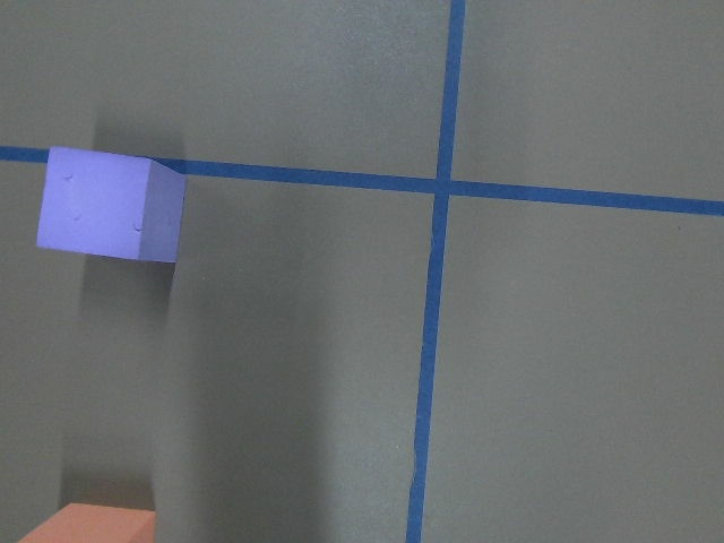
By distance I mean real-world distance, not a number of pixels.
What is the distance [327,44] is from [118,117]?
15.7cm

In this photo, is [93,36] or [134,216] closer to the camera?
[134,216]

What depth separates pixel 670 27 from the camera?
0.367 metres

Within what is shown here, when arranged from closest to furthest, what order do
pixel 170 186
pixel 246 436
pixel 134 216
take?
1. pixel 134 216
2. pixel 170 186
3. pixel 246 436

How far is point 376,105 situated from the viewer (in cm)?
36.8

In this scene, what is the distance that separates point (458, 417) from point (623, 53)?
0.281 meters

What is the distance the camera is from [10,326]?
14.42 inches

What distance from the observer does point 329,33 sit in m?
0.369

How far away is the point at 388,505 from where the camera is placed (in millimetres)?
362

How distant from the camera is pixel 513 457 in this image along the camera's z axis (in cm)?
36.2

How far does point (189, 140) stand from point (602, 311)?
0.313m

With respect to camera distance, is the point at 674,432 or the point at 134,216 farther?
the point at 674,432

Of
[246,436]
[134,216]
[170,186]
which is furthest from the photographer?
[246,436]

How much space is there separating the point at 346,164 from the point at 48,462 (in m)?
0.296

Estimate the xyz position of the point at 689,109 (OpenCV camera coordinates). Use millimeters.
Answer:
(230, -113, 366)

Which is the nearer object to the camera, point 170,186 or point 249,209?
point 170,186

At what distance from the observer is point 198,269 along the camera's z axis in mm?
366

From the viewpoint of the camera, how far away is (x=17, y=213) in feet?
1.208

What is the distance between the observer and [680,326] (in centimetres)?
36.2

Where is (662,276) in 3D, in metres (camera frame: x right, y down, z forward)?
(0.209, 0.005, 0.363)

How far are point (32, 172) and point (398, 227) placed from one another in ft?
0.861

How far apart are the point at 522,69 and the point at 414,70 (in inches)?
2.98

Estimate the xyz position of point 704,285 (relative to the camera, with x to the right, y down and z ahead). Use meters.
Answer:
(0.238, 0.011, 0.363)
